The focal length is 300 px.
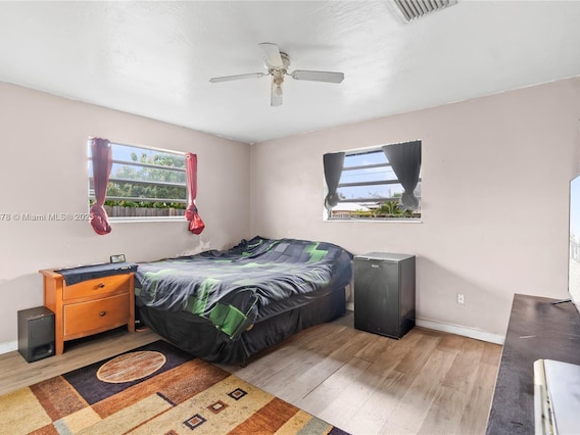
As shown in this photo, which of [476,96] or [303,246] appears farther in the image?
[303,246]

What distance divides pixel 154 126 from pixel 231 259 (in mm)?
1951

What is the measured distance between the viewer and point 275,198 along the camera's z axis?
4769 millimetres

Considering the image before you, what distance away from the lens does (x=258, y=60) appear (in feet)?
7.70

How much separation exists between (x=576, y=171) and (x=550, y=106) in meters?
0.61

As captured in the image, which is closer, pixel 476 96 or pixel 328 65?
pixel 328 65

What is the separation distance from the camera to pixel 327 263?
363 centimetres

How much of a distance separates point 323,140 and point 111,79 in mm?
2545

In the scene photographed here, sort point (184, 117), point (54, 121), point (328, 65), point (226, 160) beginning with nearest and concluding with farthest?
point (328, 65), point (54, 121), point (184, 117), point (226, 160)

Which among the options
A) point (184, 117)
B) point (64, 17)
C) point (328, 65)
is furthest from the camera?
point (184, 117)

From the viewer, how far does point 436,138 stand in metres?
3.30

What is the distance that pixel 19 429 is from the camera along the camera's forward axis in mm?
1764

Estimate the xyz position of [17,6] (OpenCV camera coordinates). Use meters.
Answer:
(-1.56, -1.21, 1.74)

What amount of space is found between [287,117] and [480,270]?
8.86 ft

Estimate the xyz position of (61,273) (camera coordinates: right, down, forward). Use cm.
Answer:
(-210, 51, 280)

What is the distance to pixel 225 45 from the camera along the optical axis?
213cm

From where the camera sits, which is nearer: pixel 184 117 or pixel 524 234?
pixel 524 234

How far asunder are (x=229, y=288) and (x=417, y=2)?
226 cm

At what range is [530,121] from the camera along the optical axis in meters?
2.78

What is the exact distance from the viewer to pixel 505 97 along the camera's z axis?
9.50ft

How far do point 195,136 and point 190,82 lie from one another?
1637 millimetres

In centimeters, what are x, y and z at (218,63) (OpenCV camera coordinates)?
(-56, -120, 238)

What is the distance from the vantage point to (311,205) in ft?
14.2
